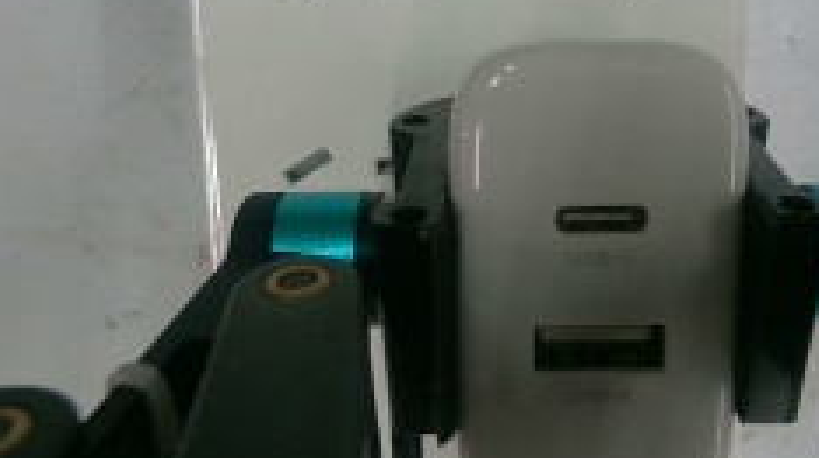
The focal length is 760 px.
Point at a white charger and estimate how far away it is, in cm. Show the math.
Location: (600, 124)
Opposite edges: (460, 279), (736, 279)
Size in the image = 736 − 460 = 276 px
Physical size ≈ 3.4 cm
Distance = focal length × physical size / size in the image = 760 × 3.4 / 276 = 9.4 cm
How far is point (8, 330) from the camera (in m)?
0.147
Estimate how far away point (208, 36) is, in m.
0.115
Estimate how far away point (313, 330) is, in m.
0.070
